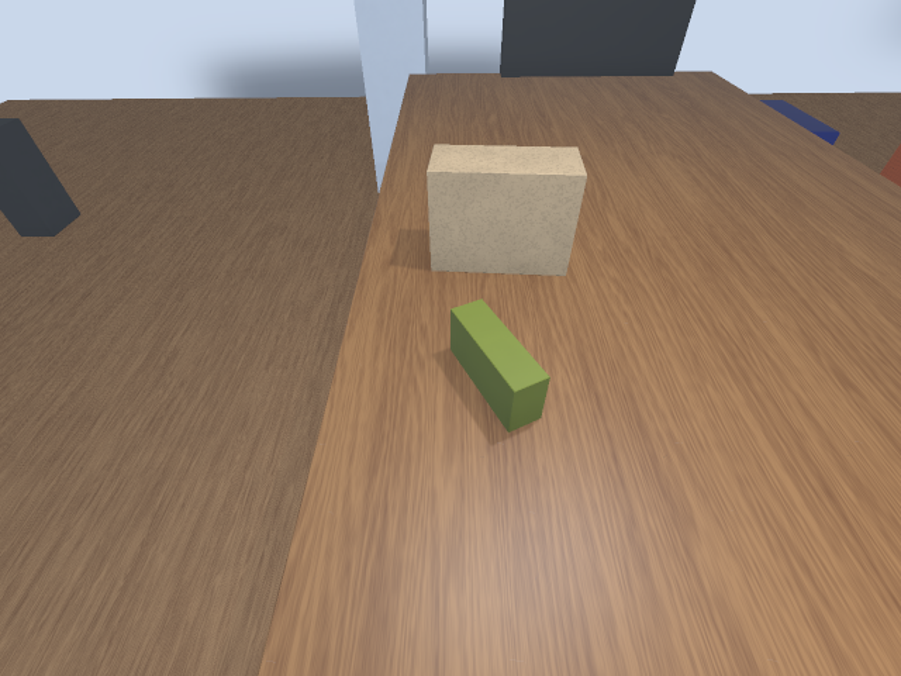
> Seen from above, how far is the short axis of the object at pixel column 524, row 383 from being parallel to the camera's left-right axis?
about 26 deg
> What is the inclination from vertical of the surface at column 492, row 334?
about 90 deg
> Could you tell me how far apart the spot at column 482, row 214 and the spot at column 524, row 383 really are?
about 11 inches
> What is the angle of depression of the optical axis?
about 44 deg
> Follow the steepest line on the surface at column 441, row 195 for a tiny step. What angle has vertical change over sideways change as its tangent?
about 90 deg
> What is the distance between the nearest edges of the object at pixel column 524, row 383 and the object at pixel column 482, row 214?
about 6 inches
